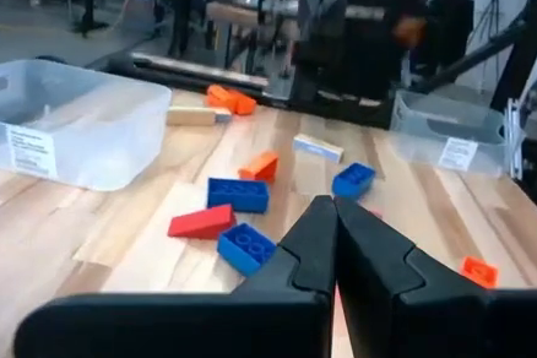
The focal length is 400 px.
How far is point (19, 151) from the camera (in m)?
0.394
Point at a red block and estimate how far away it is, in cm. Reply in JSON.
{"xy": [199, 224], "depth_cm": 37.2}
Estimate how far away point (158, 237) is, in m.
0.364
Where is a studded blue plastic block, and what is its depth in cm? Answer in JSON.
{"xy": [352, 184], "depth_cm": 48.7}
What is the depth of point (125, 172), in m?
0.421
